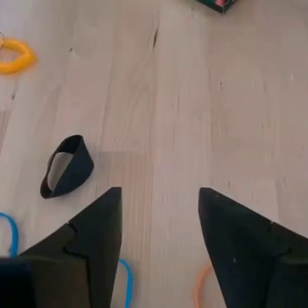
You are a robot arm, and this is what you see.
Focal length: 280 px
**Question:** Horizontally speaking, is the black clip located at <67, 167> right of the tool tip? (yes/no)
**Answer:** no

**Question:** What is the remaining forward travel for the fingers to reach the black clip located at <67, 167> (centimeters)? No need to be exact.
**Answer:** approximately 10 cm

